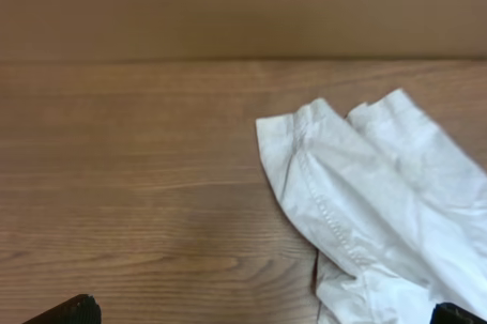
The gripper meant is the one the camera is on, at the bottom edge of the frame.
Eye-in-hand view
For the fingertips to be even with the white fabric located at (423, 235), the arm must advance 248 mm.
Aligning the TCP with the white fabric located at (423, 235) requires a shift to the right.
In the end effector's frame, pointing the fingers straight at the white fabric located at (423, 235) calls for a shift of 170 mm right and 136 mm down.
